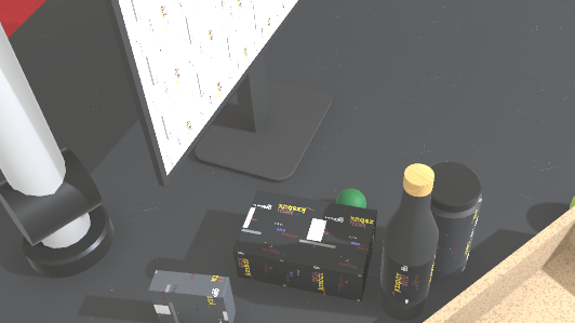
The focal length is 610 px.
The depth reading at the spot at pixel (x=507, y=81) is 1.06 m.
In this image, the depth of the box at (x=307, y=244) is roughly 0.77 m.
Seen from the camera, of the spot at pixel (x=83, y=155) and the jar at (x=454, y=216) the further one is the spot at pixel (x=83, y=155).
